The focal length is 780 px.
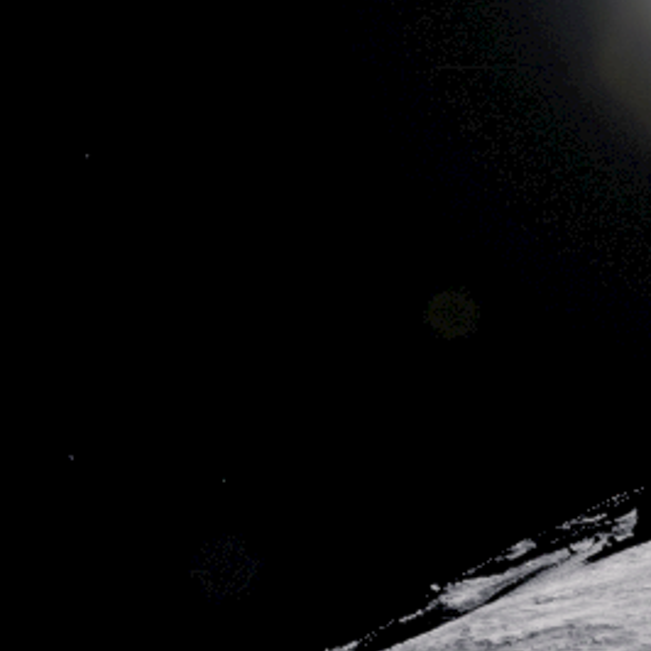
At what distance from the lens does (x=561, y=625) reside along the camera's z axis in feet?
80.6

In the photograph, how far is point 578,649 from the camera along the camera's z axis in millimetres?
20102

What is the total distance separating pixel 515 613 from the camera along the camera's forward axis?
111 ft

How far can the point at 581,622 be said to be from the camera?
23.8 metres

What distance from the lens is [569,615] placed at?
26.3 metres

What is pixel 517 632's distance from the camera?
26.2 metres

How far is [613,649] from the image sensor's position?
18775mm

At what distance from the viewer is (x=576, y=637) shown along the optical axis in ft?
71.0
